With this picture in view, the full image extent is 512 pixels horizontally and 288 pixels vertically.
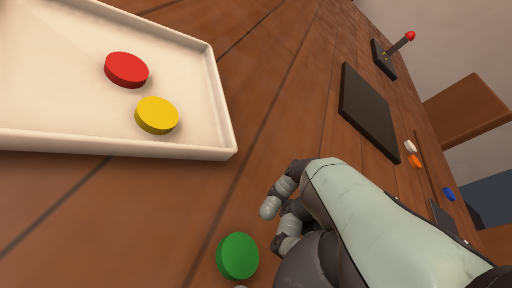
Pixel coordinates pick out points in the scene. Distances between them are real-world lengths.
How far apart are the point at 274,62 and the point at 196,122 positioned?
246 millimetres

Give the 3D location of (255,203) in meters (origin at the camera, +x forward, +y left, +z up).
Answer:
(0.247, 0.001, -0.061)

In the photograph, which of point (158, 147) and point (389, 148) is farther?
point (389, 148)

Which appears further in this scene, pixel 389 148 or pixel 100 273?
pixel 389 148

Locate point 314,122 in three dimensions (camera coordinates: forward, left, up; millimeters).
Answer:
(409, -99, 36)

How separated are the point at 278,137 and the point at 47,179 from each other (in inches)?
9.45

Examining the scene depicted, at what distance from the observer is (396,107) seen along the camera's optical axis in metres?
0.786

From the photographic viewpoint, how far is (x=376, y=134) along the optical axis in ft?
1.679

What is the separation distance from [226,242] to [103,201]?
0.096 m

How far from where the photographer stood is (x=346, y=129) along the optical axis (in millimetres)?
470

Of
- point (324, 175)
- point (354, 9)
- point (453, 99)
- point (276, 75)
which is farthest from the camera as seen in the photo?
point (354, 9)

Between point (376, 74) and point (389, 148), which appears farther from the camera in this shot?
point (376, 74)

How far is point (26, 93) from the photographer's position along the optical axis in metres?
0.171

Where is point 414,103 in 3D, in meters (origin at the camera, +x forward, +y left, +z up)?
(0.993, -0.649, 0.166)

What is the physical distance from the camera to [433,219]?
1.615 feet

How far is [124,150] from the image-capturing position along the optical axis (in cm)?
18.4

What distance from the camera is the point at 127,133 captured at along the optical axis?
0.654 feet

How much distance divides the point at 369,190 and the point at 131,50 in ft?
0.837

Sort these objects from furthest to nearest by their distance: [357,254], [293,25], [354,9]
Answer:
1. [354,9]
2. [293,25]
3. [357,254]

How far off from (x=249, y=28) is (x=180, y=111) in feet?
0.925

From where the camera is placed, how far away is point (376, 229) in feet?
0.254

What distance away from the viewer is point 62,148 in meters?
0.163

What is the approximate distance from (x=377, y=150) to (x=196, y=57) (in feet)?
1.329
